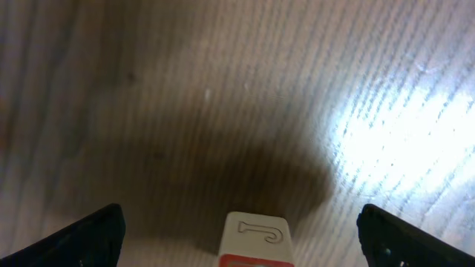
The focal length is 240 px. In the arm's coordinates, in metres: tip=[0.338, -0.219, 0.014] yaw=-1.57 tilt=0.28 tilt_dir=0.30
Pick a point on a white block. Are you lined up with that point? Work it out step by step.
White block: at (256, 239)
Going straight down, the gripper lands at: (241, 196)
Error right in the image ~ 0.008 m
Error up in the image ~ -0.011 m
Image right, in the arm's axes = (cos(yaw), sin(yaw)) = (cos(-1.57), sin(-1.57)) = (0.001, -1.000)
Image up, in the arm's axes = (-sin(yaw), cos(yaw)) = (1.000, 0.001)
Move = error right * image right + error up * image up = 0.008 * (0.001, -1.000) + (-0.011) * (1.000, 0.001) = (-0.011, -0.008) m
Target = tip + move = (0.338, -0.219) + (-0.011, -0.008) = (0.327, -0.227) m
Length of the move = sqrt((-0.011)**2 + (-0.008)**2) = 0.014 m
Lined up (within 0.02 m)? 0.014 < 0.02, so yes
